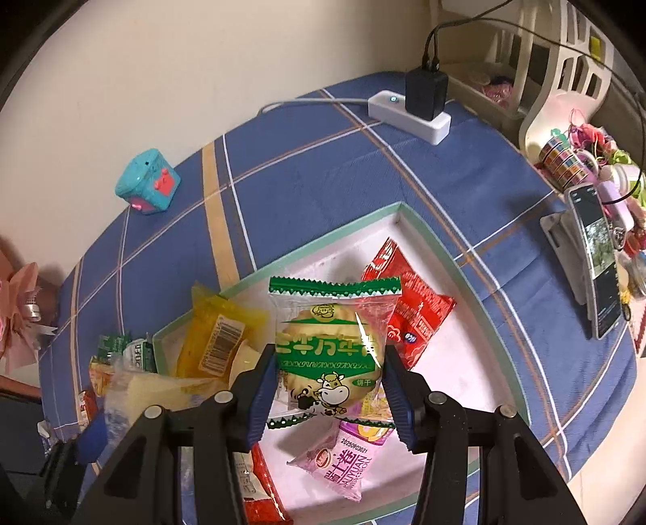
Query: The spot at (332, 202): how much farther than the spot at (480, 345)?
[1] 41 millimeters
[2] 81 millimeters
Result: [2]
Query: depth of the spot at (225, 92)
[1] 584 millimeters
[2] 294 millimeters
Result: [2]
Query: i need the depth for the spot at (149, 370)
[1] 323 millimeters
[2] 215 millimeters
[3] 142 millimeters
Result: [2]
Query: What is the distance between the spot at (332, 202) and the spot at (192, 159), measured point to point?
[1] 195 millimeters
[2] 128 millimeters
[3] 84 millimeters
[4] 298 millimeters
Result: [4]
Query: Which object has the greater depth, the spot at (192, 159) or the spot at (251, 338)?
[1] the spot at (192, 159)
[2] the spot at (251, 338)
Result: [1]
